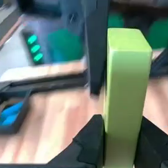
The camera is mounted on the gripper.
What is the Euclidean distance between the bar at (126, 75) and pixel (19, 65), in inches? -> about 112.4 in
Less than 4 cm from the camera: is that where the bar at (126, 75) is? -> no
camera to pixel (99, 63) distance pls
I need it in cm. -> about 11.5 cm
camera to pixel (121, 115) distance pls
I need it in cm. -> about 7.9 cm
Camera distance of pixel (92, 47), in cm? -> about 11.7 cm
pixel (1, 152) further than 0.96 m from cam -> no
